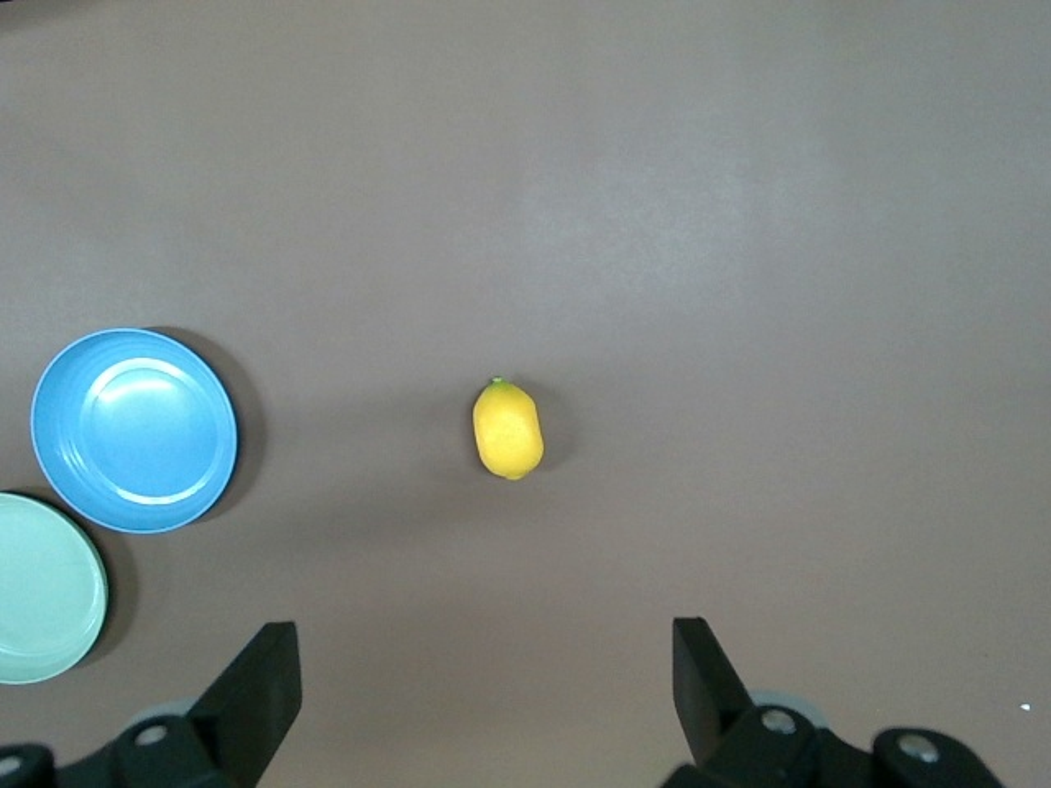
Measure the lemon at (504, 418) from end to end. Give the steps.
Physical size: about 9.3 cm
Edge pixels: (496, 377), (517, 479)
Size in the image = sqrt((517 - 496)^2 + (479 - 377)^2) = 104 px
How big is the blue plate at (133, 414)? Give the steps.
Physical size: about 19.7 cm
Edge pixels: (133, 329), (133, 532)
Size in the image = 532 - 329 = 203 px
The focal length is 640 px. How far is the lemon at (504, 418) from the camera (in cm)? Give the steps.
Distance from the camera = focal length * physical size / size in the image = 640 * 9.3 / 104 = 57.2 cm
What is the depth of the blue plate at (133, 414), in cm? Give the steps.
Distance from the camera = focal length * physical size / size in the image = 640 * 19.7 / 203 = 62.1 cm
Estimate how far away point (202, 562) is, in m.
0.64
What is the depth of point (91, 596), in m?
0.64
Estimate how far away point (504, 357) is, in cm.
59.8
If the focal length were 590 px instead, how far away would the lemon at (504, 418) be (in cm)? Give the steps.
Distance from the camera = focal length * physical size / size in the image = 590 * 9.3 / 104 = 52.8 cm
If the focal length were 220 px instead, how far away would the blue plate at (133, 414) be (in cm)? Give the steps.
Distance from the camera = focal length * physical size / size in the image = 220 * 19.7 / 203 = 21.3 cm
